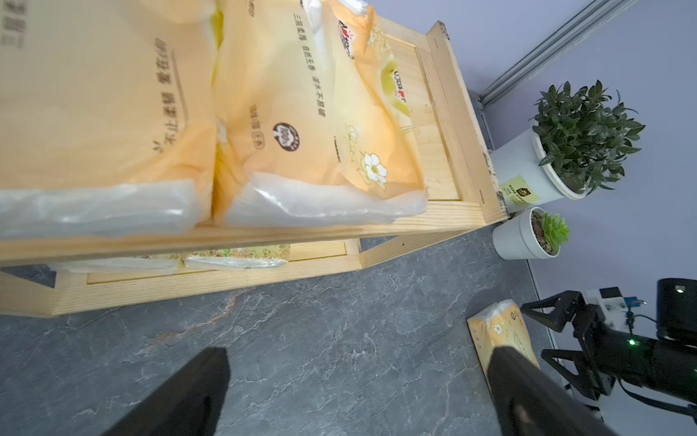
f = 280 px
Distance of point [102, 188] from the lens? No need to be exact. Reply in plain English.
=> I'd estimate 7 centimetres.
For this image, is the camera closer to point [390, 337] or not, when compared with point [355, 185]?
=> Nope
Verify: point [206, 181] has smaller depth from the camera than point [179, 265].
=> Yep
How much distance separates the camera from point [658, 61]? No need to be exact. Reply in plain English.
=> About 49 centimetres from the camera.
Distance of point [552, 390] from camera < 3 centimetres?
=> Nope
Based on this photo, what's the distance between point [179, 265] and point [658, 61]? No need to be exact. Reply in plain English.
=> That's roughly 83 centimetres.
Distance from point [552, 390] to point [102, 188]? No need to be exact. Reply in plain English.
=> approx 13 centimetres
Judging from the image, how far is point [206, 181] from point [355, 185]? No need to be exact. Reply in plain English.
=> 6 centimetres or so.
